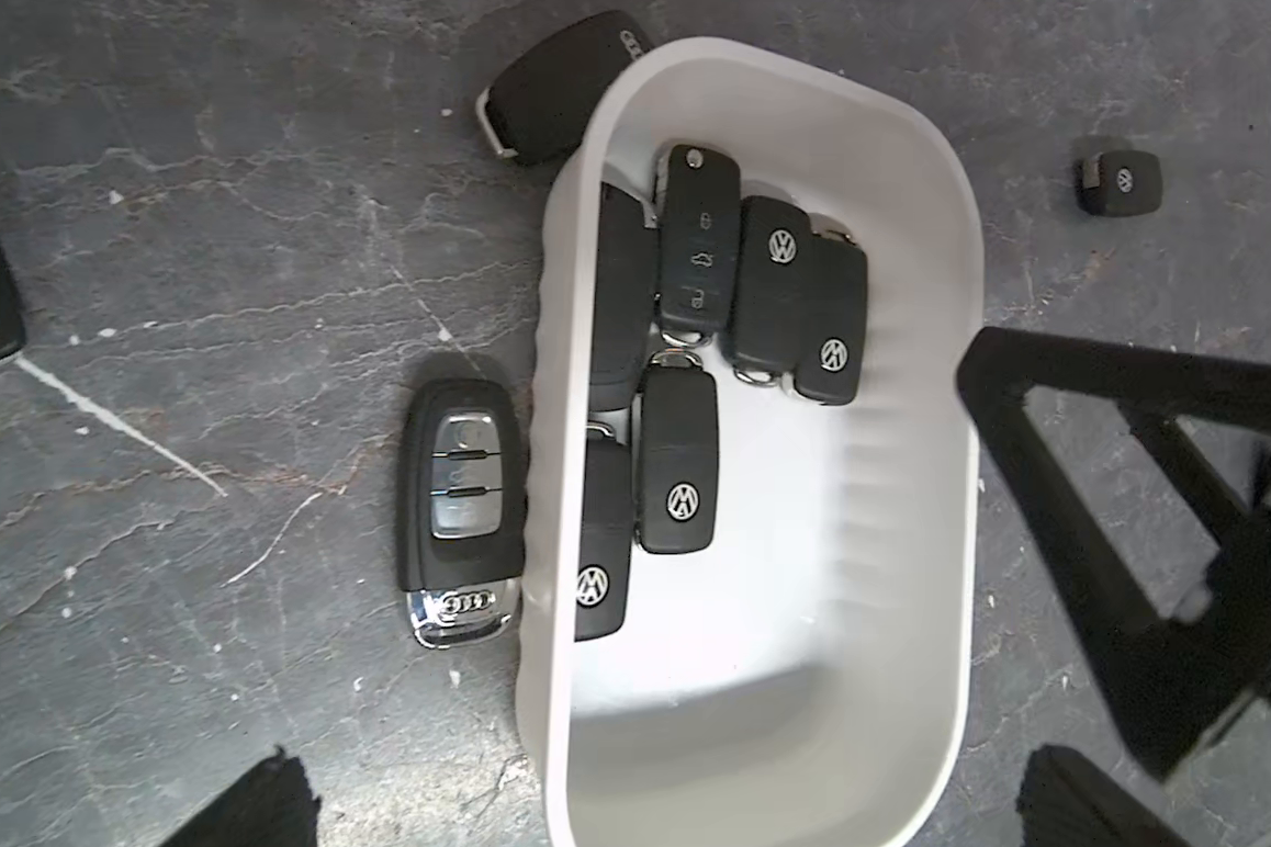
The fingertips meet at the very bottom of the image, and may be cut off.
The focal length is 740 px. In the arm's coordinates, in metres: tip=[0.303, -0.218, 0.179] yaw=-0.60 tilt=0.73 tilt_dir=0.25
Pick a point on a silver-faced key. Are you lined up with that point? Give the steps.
Silver-faced key: at (464, 512)
Spot straight below the gripper: (416, 587)
Error right in the picture ≈ 0.013 m
Error up in the picture ≈ 0.021 m
Picture right, in the arm's axes = (cos(yaw), sin(yaw)) = (cos(-0.60), sin(-0.60)) = (0.825, -0.565)
Picture up, in the arm's axes = (-sin(yaw), cos(yaw)) = (0.565, 0.825)
Move = error right × picture right + error up × picture up = 0.013 × (0.825, -0.565) + 0.021 × (0.565, 0.825) = (0.023, 0.010) m
New position = tip + move = (0.303, -0.218) + (0.023, 0.010) = (0.326, -0.208) m
Length of the move = √(0.023² + 0.010²) = 0.025 m
Lined up (within 0.02 m)? 0.025 ≥ 0.02, so no
